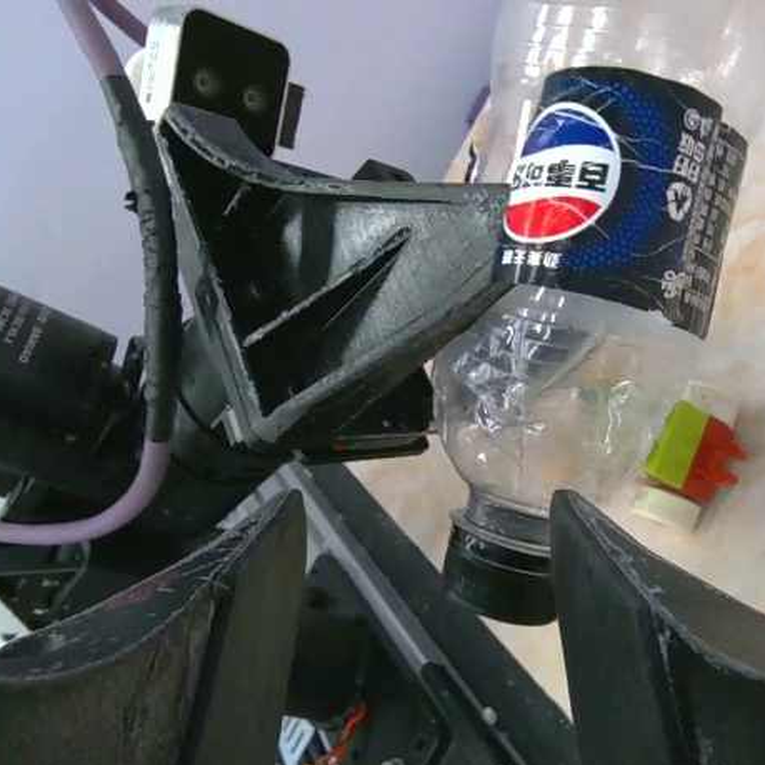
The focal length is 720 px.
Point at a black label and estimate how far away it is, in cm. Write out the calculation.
Pixel: (602, 225)
Edge pixels: (596, 296), (657, 78)
Size in pixels = √((657 − 596)² + (296 − 78)²) = 226 px
Real size ≈ 4.0 cm
Depth = focal length × real size ÷ size in pixels = 720 × 4.0 ÷ 226 = 12.7 cm
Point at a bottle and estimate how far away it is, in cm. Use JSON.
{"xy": [632, 79], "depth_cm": 12.9}
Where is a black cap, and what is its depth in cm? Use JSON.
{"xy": [494, 575], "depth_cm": 15.6}
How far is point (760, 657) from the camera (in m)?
0.070
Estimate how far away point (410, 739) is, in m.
0.374
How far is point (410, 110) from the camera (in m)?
0.673
